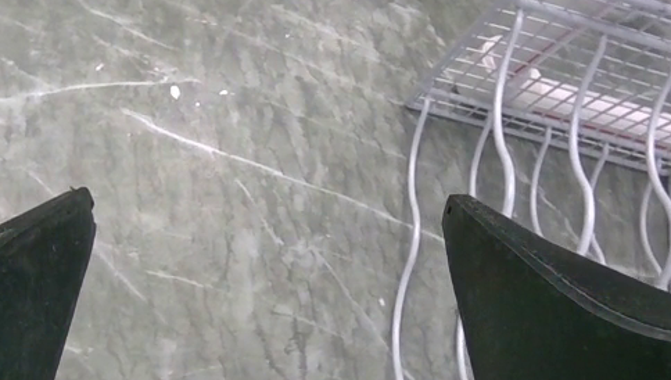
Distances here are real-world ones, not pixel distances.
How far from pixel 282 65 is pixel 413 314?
16.9 centimetres

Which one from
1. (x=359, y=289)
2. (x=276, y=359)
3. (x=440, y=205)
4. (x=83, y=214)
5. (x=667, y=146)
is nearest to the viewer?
(x=83, y=214)

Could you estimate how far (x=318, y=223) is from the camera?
1.166 ft

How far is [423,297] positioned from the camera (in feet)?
1.19

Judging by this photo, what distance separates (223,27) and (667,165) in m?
0.31

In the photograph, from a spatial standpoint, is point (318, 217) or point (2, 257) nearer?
point (2, 257)

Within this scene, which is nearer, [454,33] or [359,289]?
[359,289]

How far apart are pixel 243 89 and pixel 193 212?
0.270ft

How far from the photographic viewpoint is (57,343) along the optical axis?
12.9cm

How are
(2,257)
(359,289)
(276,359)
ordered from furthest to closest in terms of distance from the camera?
1. (359,289)
2. (276,359)
3. (2,257)

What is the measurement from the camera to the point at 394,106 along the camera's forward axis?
390 millimetres

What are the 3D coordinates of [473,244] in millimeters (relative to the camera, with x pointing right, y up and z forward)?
(28, -11, 130)

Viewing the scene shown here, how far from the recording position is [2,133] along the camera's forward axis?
1.039ft

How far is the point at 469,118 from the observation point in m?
0.40

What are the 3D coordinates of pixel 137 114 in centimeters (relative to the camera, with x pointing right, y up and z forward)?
(-11.6, 4.4, 34.1)

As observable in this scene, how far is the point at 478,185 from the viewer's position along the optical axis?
1.283 ft

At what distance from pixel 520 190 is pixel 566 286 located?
31.8cm

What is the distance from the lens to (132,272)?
0.32 m

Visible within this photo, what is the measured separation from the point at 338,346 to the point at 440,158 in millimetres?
132

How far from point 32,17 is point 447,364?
315 millimetres

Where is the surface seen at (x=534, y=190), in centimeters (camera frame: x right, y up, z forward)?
(12.4, 0.0, 39.1)

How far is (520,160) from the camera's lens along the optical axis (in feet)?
1.33

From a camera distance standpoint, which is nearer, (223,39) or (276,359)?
(276,359)
